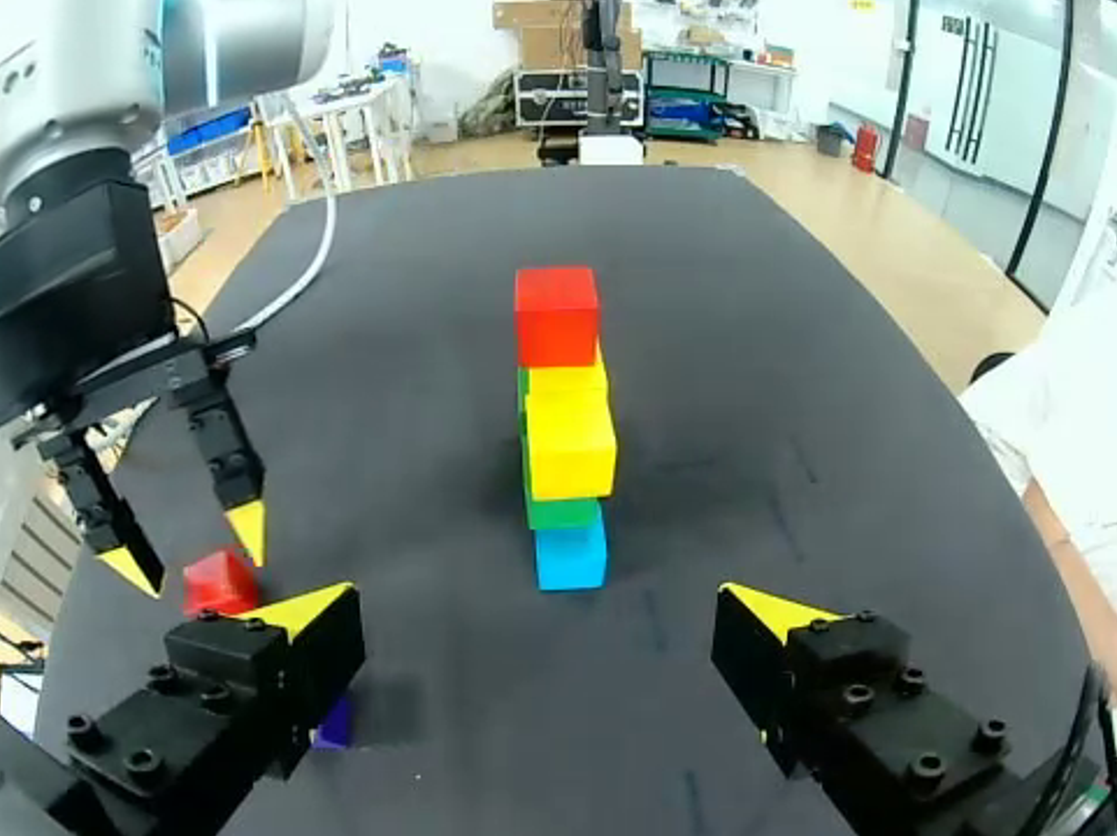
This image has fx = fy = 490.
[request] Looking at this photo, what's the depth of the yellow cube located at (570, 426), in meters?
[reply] 0.175 m from the camera.
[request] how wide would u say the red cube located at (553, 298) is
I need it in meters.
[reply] About 0.030 m across.
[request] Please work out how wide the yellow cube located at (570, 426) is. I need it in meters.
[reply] About 0.030 m, judging by the image.
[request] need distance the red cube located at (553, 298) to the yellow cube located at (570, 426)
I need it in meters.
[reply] Roughly 0.048 m.
